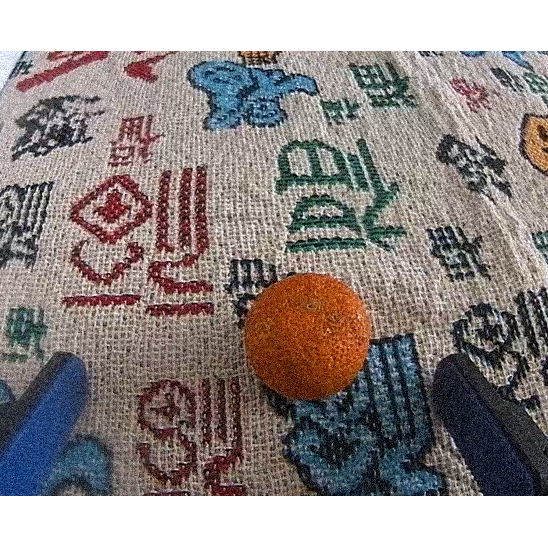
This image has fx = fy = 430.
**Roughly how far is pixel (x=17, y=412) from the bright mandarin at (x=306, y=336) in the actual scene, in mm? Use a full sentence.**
Measured in 3D, the distance from pixel (x=17, y=412) to the bright mandarin at (x=306, y=336) is 68 mm.

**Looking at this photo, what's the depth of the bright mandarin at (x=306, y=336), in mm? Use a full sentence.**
As far as I can tell, the bright mandarin at (x=306, y=336) is 99 mm from the camera.

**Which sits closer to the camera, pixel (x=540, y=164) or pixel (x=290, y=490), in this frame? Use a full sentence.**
In this photo, of pixel (x=540, y=164) and pixel (x=290, y=490), the one closer to the camera is pixel (x=290, y=490).

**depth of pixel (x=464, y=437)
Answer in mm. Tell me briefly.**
The depth of pixel (x=464, y=437) is 92 mm.

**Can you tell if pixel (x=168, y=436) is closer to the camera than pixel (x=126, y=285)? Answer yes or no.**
yes

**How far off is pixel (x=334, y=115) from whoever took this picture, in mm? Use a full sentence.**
From the viewpoint of this photo, pixel (x=334, y=115) is 180 mm away.

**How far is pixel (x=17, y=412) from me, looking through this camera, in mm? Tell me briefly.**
Pixel (x=17, y=412) lies at roughly 78 mm from the camera.

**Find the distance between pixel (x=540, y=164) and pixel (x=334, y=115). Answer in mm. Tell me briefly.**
As the crow flies, pixel (x=540, y=164) to pixel (x=334, y=115) is 101 mm.

